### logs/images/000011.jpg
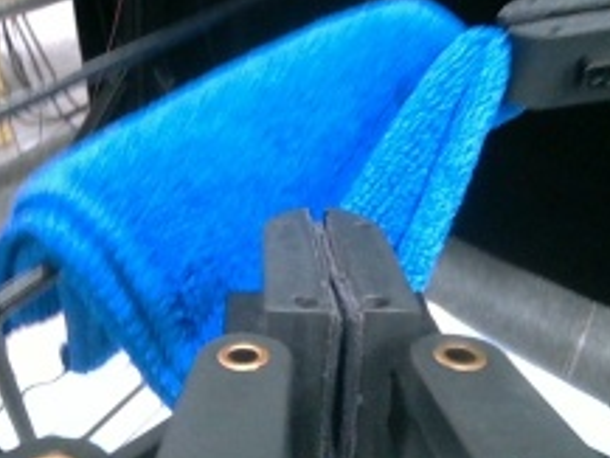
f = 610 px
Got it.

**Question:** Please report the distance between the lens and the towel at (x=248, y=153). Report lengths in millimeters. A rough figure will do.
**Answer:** around 142mm

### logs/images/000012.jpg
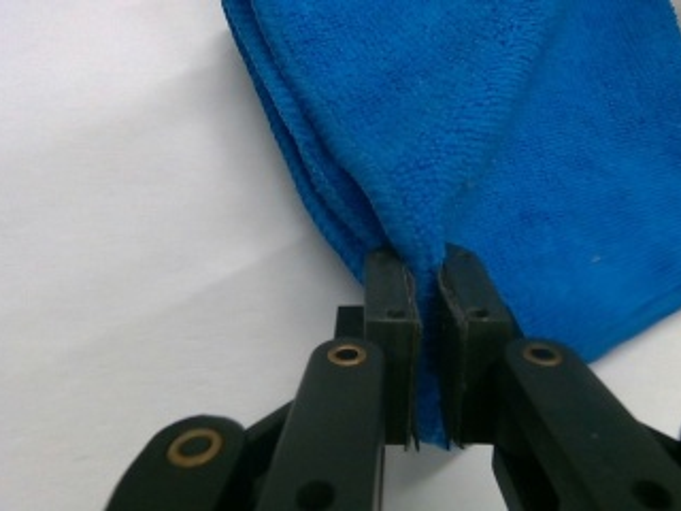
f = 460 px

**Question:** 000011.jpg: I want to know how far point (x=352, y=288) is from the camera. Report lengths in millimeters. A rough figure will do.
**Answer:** around 81mm

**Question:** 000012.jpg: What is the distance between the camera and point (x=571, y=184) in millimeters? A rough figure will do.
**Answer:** around 142mm

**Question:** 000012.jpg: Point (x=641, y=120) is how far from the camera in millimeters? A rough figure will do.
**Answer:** around 156mm

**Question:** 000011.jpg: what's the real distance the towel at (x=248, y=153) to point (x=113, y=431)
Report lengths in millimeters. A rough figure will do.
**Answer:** around 287mm

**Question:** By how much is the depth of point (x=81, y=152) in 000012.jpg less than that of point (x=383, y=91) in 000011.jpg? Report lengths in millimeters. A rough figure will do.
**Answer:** 36mm

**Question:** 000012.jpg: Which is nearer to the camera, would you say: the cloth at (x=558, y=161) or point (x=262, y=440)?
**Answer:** point (x=262, y=440)

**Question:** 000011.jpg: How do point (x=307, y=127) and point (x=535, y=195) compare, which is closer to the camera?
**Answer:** point (x=307, y=127)

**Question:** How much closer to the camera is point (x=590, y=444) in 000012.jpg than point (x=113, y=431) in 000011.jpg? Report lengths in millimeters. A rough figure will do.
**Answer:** 318mm

